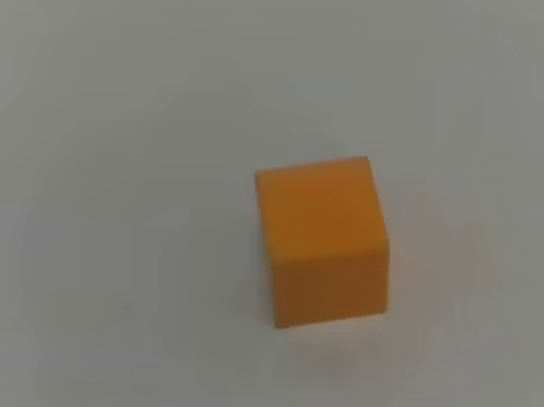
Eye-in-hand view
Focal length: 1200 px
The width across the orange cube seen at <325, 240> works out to 39mm.
